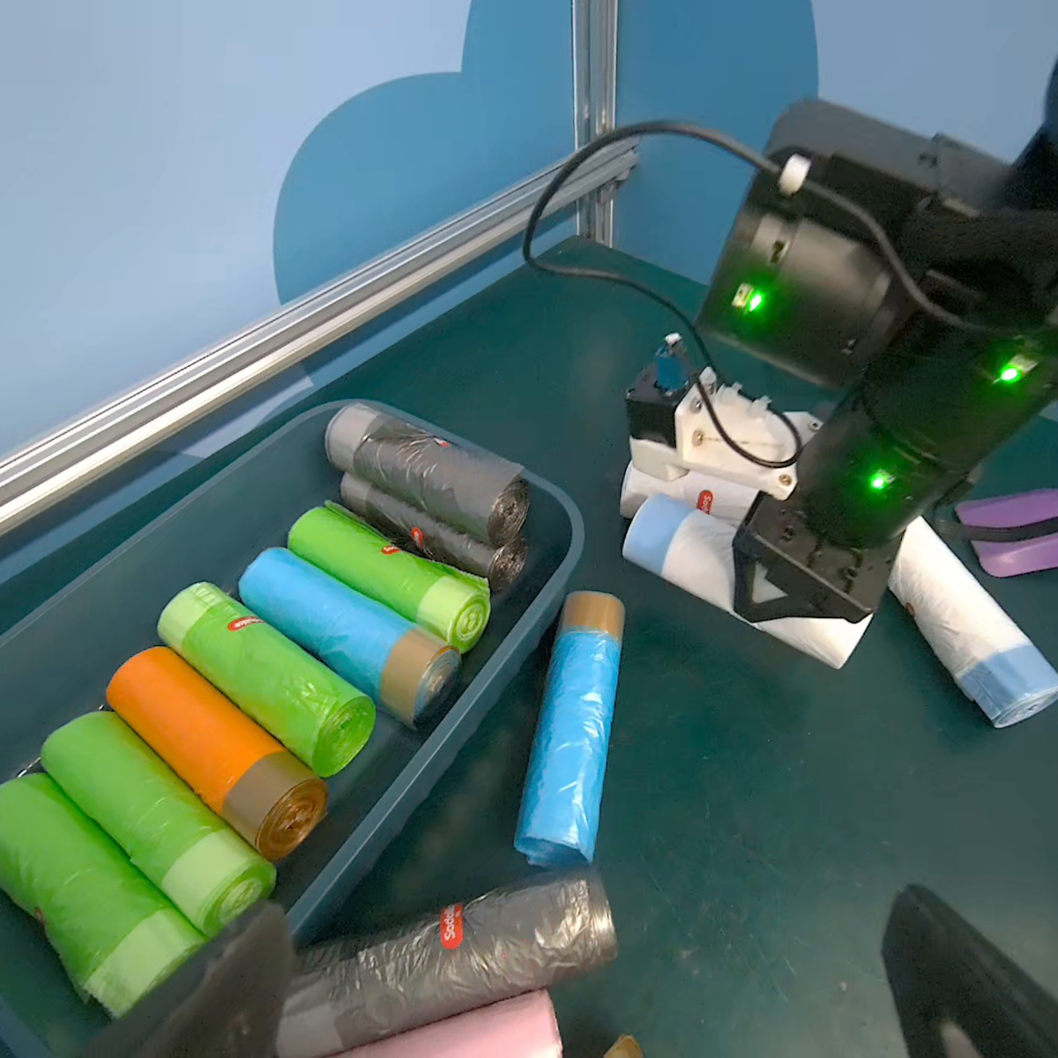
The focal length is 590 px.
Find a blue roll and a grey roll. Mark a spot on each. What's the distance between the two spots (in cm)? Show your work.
Blue roll: at (570, 743), depth ≈ 31.9 cm
Grey roll: at (459, 482), depth ≈ 36.7 cm
Gap across the image ≈ 15.5 cm
Depth gap = 36.7 - 31.9 = 4.8 cm
Straight-line distance = √(gap across the image² + depth gap²) = √(15.5² + 4.8²) = 16.2 cm
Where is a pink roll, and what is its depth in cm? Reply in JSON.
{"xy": [524, 1019], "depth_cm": 25.5}
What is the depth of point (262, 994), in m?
0.082
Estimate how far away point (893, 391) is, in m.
0.215
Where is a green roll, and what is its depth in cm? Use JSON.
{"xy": [118, 935], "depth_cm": 26.8}
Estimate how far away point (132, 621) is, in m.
0.374
